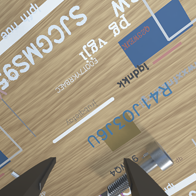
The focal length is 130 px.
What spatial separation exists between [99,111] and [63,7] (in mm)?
154

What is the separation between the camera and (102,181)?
227 mm

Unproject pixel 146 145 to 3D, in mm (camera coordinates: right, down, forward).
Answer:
(79, 77, 211)

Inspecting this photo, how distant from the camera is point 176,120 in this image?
0.201 m

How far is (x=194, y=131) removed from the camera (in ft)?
0.665

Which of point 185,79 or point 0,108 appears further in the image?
point 0,108

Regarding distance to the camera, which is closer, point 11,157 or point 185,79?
point 185,79

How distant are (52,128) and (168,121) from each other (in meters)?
0.183

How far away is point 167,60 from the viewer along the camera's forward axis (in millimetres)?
186

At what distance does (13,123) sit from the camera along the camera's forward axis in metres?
0.217

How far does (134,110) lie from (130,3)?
14.9cm

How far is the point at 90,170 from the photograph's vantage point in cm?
22.5

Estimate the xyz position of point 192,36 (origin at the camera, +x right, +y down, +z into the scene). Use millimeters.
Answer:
(133, -87, 179)

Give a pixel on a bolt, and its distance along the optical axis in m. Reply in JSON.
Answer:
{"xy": [146, 165], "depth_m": 0.189}

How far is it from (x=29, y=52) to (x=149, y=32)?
172mm

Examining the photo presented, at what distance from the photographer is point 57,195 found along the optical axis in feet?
0.777

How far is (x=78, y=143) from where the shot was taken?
0.713ft
